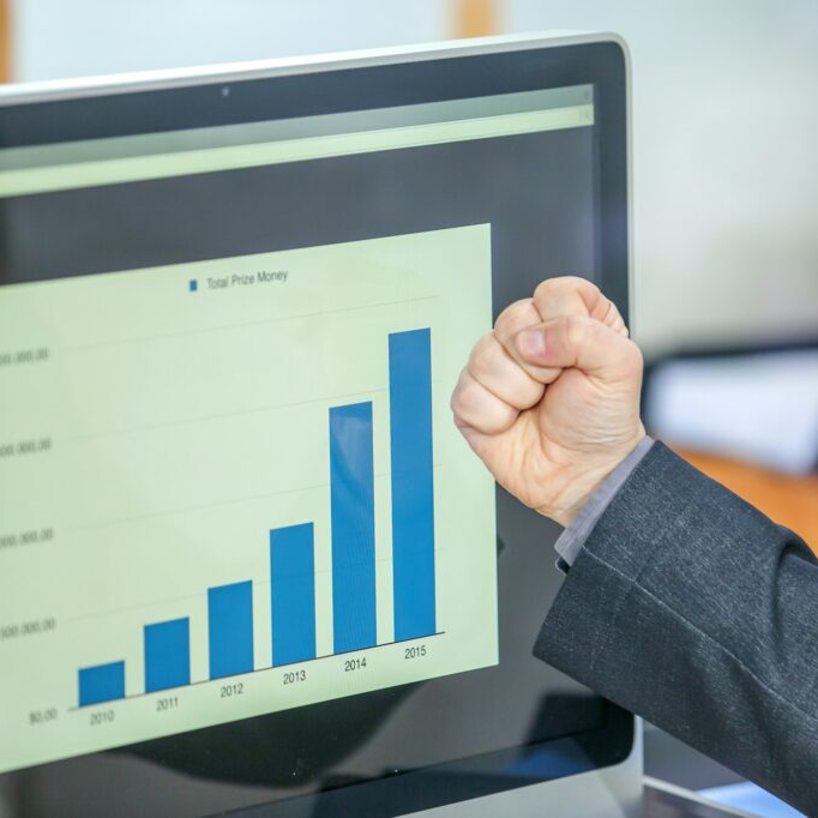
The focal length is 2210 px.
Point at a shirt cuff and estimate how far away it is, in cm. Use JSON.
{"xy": [596, 506], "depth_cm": 101.6}
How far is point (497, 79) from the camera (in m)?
1.001
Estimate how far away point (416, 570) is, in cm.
100.0
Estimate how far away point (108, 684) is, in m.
0.944
